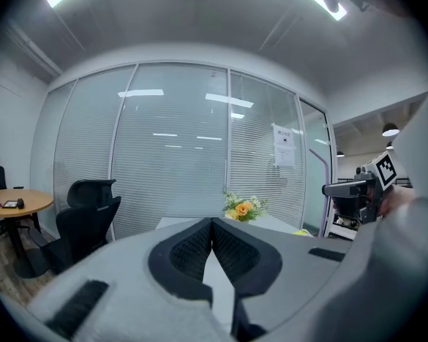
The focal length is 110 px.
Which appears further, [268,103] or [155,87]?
[268,103]

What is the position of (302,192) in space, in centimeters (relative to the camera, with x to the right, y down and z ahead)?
(115.8, 29.6, 122.7)

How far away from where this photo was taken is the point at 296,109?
1252mm

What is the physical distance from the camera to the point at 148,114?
86.9cm

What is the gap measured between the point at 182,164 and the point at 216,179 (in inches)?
12.91

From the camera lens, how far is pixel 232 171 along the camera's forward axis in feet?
3.337

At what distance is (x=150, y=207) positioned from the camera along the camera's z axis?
0.876 m

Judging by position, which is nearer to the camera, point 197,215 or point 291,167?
point 197,215

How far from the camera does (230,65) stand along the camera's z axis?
1.057m

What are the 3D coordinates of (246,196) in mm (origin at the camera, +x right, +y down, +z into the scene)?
(312, 247, 1043)

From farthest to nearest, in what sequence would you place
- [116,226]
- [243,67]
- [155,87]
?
1. [243,67]
2. [155,87]
3. [116,226]

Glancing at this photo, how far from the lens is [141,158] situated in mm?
862

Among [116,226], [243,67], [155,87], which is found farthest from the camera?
[243,67]

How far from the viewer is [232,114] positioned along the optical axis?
1.028 meters

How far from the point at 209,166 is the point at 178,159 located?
0.277 m

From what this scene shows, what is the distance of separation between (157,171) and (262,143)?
106.9cm

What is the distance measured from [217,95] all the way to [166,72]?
0.652m

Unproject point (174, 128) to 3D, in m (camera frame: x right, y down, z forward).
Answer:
(-0.357, -0.379, 0.919)

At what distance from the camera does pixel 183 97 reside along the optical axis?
36.76 inches

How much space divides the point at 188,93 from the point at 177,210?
44.99 inches

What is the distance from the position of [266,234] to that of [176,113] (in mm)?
1104

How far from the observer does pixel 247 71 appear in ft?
3.516

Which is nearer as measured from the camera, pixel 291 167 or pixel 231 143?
pixel 231 143
